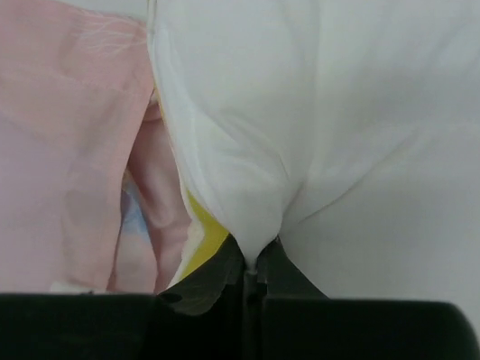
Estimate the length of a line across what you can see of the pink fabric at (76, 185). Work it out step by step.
Physical size ≈ 16.8 cm
Opposite edges: (76, 8), (76, 282)
Apparent size = 282 - 8 = 274 px
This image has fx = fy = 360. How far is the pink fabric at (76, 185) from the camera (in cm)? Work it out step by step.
Depth = focal length · physical size / apparent size = 360 · 16.8 / 274 = 22.1 cm
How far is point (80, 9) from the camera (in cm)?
21.1
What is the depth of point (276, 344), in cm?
3.1
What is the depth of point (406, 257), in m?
0.210
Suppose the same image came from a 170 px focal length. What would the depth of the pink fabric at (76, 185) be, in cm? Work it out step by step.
Depth = focal length · physical size / apparent size = 170 · 16.8 / 274 = 10.4 cm
